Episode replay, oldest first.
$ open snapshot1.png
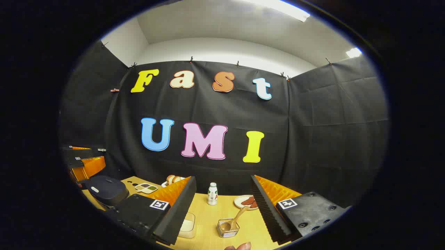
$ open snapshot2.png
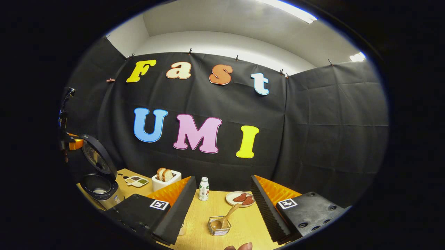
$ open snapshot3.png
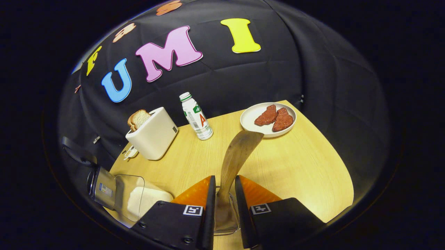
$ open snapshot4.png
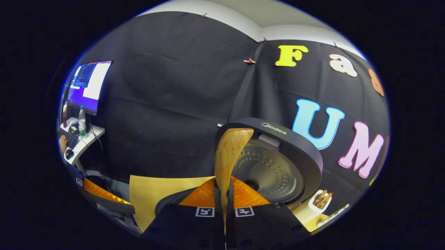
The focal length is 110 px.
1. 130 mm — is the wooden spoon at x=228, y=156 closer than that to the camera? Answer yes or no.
Yes.
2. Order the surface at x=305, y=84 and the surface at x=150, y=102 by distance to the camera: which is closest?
surface at x=305, y=84
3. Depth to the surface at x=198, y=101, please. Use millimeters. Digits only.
880
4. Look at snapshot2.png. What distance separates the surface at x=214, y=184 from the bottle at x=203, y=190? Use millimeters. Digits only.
308
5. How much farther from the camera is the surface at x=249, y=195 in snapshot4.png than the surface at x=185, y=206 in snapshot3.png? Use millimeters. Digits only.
25
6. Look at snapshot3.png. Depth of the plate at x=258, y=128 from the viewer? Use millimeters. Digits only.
350
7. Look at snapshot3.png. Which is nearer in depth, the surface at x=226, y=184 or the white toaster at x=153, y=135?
surface at x=226, y=184
